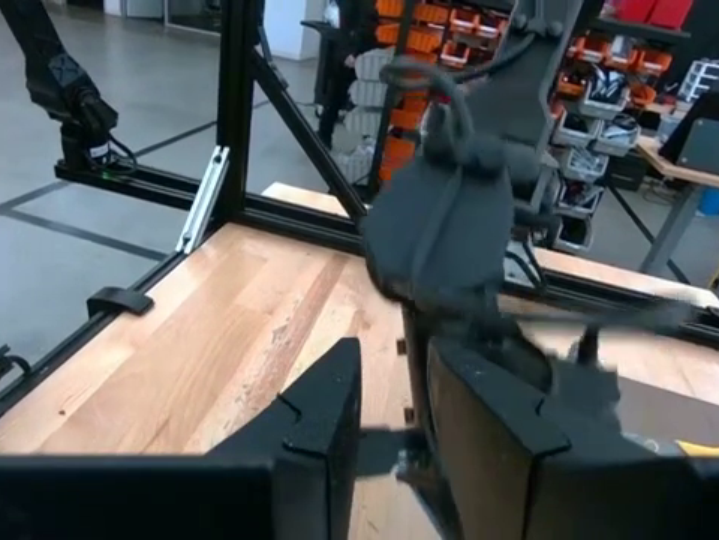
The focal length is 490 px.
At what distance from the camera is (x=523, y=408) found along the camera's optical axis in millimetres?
71

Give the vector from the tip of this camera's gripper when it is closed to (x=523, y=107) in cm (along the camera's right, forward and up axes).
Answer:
(8.6, 17.1, 11.2)

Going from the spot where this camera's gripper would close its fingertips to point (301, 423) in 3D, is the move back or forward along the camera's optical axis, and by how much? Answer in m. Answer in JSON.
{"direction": "back", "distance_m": 0.044}

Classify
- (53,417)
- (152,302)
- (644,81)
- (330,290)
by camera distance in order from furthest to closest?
(644,81)
(330,290)
(152,302)
(53,417)

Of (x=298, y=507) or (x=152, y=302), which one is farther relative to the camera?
(x=152, y=302)

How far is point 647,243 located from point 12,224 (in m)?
3.610

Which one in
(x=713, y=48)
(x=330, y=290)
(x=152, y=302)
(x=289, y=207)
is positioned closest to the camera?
(x=152, y=302)

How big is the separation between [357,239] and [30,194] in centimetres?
246.8

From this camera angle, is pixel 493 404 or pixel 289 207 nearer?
pixel 493 404

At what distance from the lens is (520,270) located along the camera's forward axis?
0.659 meters

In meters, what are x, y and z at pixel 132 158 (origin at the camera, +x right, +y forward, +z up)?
(-0.360, 0.756, 0.177)

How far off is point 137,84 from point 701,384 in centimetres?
473.4

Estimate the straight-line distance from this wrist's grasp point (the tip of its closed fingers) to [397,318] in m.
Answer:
0.455

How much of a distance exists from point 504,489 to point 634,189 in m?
4.423

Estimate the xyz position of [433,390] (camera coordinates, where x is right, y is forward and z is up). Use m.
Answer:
(0.015, 0.100, -0.025)

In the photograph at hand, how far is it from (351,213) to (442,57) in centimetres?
185.6

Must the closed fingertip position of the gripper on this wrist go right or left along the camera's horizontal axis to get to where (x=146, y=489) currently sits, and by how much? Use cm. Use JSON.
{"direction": "left", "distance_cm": 2.3}

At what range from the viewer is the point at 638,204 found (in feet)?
12.202

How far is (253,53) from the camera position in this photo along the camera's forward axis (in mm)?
577

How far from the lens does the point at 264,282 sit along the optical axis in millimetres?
577

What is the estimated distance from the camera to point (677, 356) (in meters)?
0.597

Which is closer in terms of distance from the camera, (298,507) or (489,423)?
(298,507)

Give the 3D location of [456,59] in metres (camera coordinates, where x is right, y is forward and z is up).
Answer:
(0.433, 2.195, 0.947)

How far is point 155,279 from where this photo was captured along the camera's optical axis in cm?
54.1

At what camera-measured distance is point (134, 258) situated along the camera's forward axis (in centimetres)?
210.4

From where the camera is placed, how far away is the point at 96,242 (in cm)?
216.8

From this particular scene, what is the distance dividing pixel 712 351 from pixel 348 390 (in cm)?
71.0
